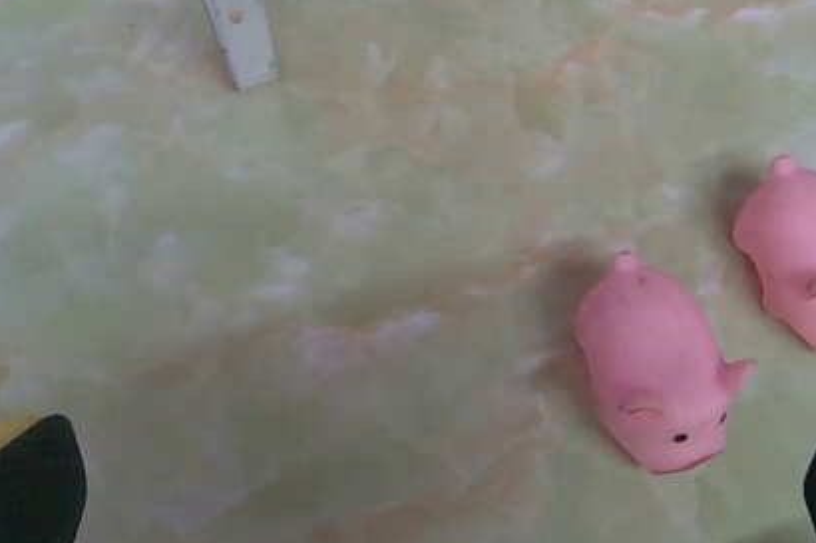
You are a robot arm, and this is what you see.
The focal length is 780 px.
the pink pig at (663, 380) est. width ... 4.4 centimetres.
